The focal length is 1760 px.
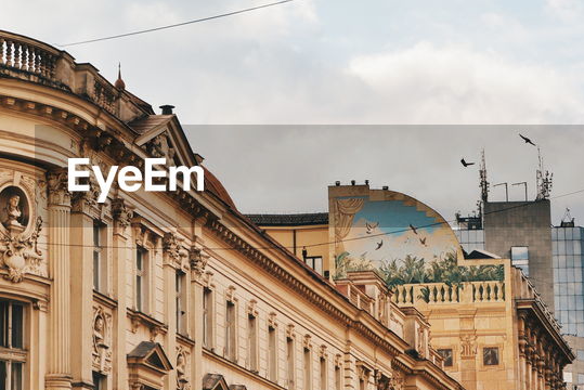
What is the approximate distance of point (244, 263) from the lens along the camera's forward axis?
54.2 m

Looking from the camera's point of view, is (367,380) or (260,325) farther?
(367,380)

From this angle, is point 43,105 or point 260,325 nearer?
point 43,105

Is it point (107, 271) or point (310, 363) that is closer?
point (107, 271)

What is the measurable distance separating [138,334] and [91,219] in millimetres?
4270

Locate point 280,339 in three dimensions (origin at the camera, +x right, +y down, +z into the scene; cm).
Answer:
(-40, 478, 5813)

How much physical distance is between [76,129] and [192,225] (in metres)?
8.80

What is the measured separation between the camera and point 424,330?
79271 mm

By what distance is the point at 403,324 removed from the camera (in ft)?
253

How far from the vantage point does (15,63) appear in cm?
3975

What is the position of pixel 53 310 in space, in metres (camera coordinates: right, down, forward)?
(-5.48, 2.66, 40.30)

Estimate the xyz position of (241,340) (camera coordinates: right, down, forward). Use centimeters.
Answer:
(-156, 444, 5359)

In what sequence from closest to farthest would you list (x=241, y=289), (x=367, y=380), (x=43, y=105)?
(x=43, y=105), (x=241, y=289), (x=367, y=380)

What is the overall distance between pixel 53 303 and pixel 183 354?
27.4 feet

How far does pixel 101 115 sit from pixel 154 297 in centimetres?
674

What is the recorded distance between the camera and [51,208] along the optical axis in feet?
133

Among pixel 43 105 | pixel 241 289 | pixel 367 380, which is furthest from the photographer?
pixel 367 380

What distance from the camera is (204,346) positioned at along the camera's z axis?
164 feet

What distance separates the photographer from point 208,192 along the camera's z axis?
49.4 metres

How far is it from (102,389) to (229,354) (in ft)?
35.4

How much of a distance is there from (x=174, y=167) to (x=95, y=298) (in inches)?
237

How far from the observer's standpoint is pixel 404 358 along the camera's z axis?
74118 millimetres

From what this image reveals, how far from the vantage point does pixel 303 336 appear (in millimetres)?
60937
